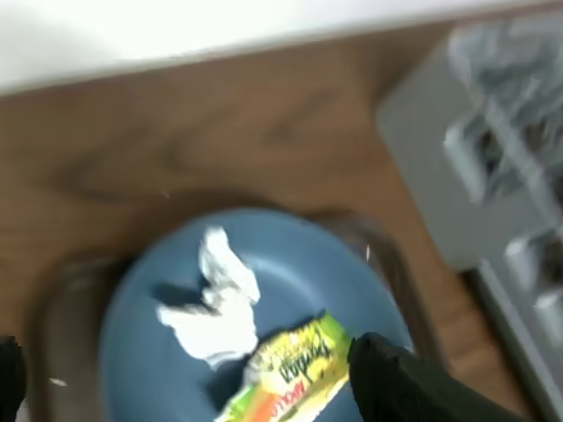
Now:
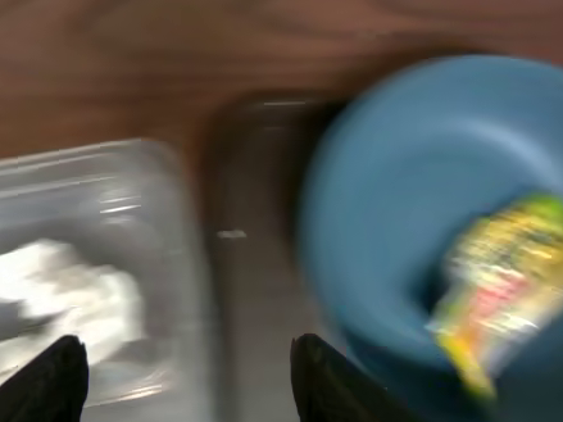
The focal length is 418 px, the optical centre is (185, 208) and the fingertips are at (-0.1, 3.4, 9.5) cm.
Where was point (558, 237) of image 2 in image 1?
[327, 350]
